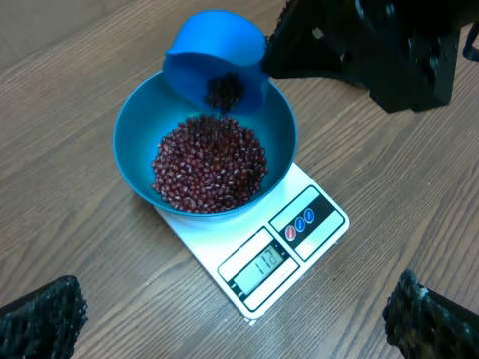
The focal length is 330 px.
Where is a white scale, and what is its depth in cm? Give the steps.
Pixel: (256, 247)
Opposite edges: (204, 267), (309, 177)
Apparent size = sqrt((309 - 204)^2 + (267 - 177)^2) = 138 px
True size: about 15.1 cm
Distance from the camera = focal length * true size / apparent size = 330 * 15.1 / 138 = 36.1 cm
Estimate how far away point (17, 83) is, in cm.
44.5
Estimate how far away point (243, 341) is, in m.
0.313
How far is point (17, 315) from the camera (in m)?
0.070
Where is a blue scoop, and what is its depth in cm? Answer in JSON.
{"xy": [219, 44], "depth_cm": 22.2}
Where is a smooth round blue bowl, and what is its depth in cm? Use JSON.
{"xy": [155, 109], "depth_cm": 34.2}
